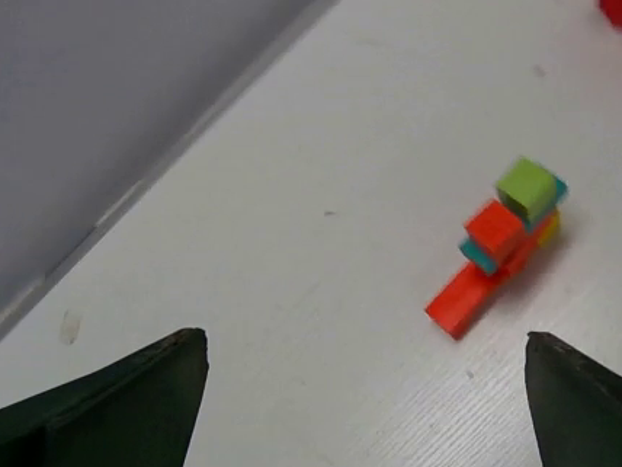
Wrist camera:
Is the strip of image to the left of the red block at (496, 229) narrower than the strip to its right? No
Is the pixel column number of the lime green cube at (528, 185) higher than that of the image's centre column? Yes
